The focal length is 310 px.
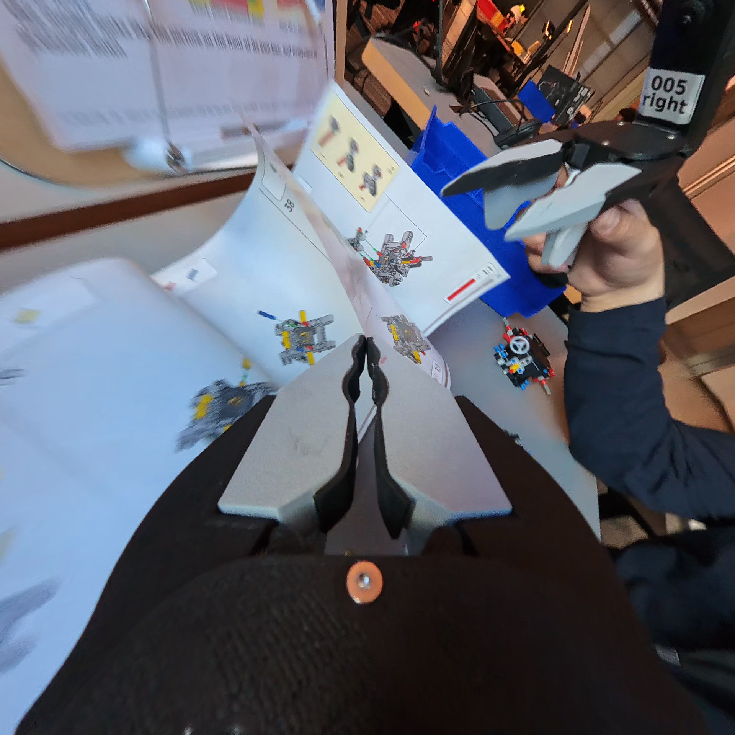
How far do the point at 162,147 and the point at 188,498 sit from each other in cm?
20.1

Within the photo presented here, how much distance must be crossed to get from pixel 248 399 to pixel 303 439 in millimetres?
123

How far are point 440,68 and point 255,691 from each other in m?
0.931

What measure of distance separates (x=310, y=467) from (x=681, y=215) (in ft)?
5.623

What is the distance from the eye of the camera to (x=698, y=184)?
13.865ft

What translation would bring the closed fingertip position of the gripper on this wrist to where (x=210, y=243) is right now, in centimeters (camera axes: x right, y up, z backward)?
(-12.9, 8.7, -10.3)

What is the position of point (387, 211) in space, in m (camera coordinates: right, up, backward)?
(0.016, 0.124, -0.246)

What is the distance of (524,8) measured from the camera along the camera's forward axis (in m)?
4.498

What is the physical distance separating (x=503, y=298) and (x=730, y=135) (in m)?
6.499

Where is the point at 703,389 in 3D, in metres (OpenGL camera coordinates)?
(5.036, -0.324, -4.623)

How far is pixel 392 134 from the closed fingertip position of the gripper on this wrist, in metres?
0.640

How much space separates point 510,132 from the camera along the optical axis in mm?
762

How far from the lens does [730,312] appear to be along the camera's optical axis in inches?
178.96

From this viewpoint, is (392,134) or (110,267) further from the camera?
(392,134)

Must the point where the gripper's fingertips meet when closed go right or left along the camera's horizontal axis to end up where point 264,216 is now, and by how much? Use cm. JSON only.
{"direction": "left", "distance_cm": 8.3}

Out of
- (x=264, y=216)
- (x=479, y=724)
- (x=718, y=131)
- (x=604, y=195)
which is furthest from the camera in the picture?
(x=718, y=131)

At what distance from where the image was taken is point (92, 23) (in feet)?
0.456

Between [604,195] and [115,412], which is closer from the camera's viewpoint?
[115,412]

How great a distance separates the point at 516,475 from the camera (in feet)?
0.234

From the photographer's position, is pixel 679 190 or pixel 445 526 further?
pixel 679 190

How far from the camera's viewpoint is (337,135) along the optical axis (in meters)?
0.238

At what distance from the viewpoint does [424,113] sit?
0.583m

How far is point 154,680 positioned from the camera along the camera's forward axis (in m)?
0.040

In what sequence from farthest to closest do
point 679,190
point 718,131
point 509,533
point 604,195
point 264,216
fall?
point 718,131, point 679,190, point 264,216, point 604,195, point 509,533

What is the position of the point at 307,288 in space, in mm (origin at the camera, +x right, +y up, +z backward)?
(-57, 75, -293)

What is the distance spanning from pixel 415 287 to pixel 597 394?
27.0 cm

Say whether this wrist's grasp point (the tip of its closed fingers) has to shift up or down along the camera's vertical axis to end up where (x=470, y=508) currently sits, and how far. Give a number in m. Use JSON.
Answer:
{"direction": "down", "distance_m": 0.045}
